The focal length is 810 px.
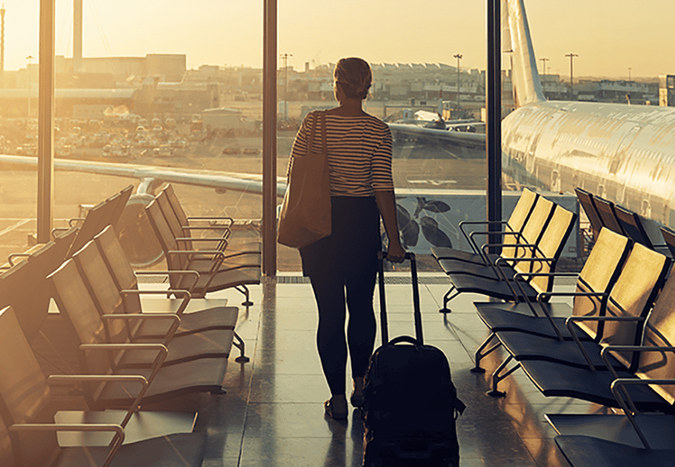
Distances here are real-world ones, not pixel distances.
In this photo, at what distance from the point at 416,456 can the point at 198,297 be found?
2.23 metres

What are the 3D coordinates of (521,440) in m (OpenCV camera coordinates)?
(0.83, 0.94, 3.78)

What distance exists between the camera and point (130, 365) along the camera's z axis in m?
3.55

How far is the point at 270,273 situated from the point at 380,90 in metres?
1.95

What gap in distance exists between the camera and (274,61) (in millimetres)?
7133

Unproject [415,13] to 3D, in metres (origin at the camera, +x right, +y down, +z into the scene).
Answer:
(0.67, -1.92, 7.01)

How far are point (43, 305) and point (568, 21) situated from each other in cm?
518

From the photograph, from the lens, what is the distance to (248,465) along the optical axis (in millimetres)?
3426

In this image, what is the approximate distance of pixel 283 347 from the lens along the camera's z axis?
5.19 m

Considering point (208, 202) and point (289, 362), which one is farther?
point (208, 202)

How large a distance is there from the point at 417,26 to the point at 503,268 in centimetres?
249

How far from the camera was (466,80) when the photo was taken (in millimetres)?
7227

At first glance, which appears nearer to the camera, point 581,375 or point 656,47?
point 581,375

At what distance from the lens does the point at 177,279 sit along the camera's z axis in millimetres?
5398

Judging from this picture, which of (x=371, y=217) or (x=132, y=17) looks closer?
(x=371, y=217)

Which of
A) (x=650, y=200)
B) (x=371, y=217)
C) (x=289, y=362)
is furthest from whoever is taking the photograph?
(x=650, y=200)

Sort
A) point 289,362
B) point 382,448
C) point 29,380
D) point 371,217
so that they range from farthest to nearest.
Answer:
1. point 289,362
2. point 371,217
3. point 382,448
4. point 29,380

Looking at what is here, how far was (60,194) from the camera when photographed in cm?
722

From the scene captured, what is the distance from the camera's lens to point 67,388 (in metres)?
4.01

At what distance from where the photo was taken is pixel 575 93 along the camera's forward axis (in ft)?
23.4

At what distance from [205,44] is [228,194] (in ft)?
4.41

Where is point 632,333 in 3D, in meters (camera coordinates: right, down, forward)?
(1.33, 0.45, 3.75)

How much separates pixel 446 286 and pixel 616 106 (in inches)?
96.7
